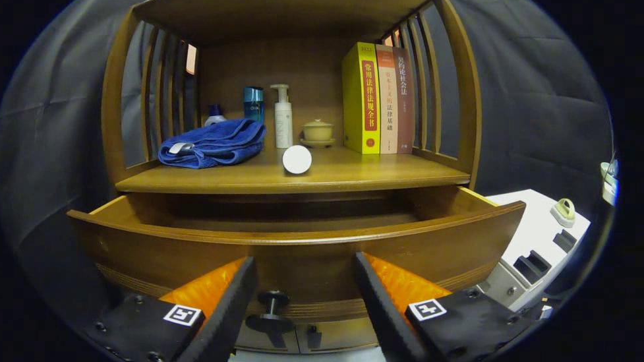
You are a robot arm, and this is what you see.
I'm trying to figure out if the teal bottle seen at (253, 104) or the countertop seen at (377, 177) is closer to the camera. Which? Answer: Going with the countertop.
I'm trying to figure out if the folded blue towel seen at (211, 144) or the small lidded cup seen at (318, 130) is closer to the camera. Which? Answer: Going with the folded blue towel.
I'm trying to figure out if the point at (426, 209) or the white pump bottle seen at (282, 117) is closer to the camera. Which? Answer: Going with the point at (426, 209).
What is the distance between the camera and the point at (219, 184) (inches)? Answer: The point at (219, 184) sits about 9.2 in away.
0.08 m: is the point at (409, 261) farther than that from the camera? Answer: yep
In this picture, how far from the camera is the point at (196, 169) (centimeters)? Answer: Maybe 30.7 cm.
